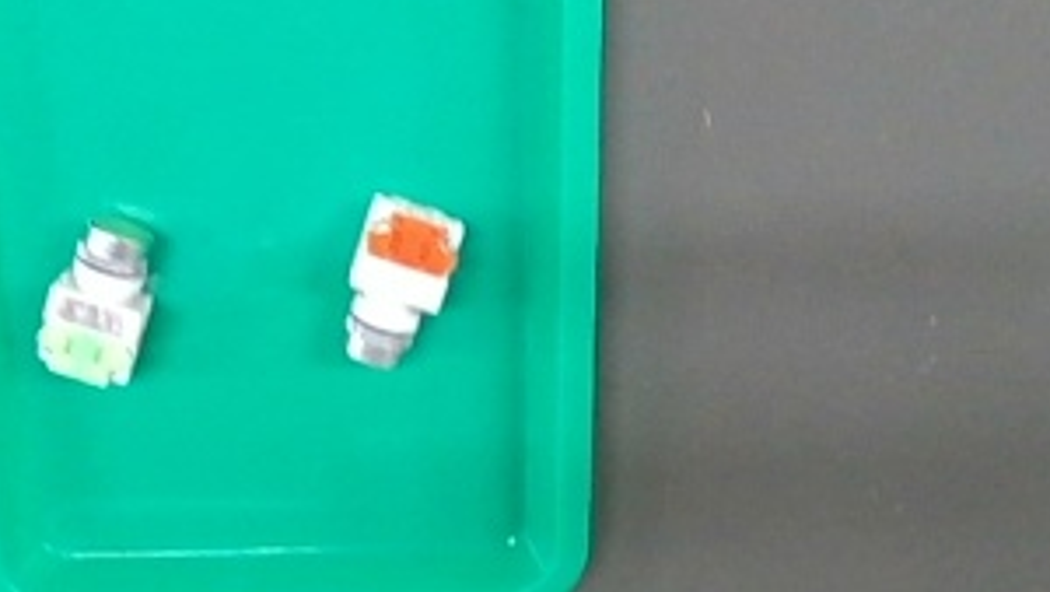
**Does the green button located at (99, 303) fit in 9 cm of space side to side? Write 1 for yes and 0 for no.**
1

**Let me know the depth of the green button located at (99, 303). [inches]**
21.1

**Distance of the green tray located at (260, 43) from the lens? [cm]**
52.5

